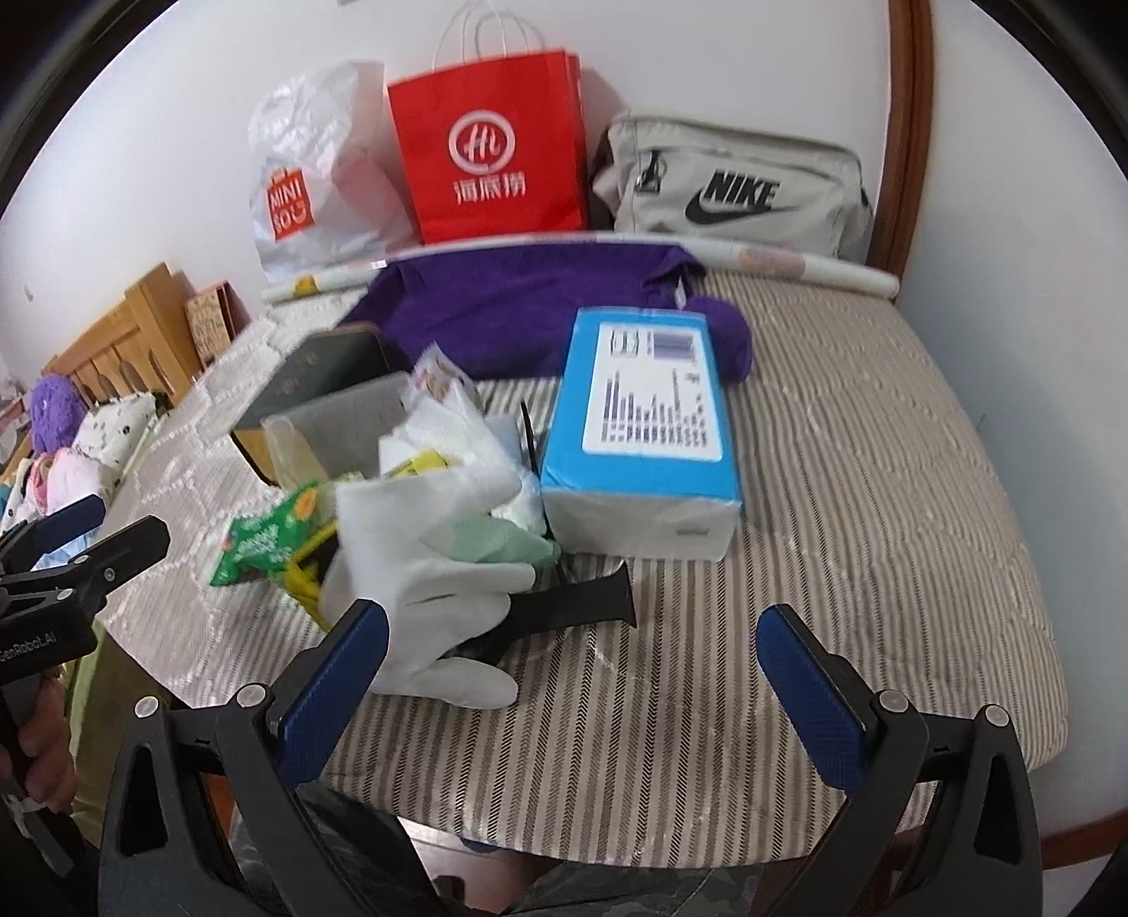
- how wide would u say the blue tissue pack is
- Approximately 8.6 centimetres
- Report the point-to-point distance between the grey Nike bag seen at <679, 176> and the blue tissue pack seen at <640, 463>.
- Approximately 42.0 centimetres
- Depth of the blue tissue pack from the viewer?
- Approximately 18.8 centimetres
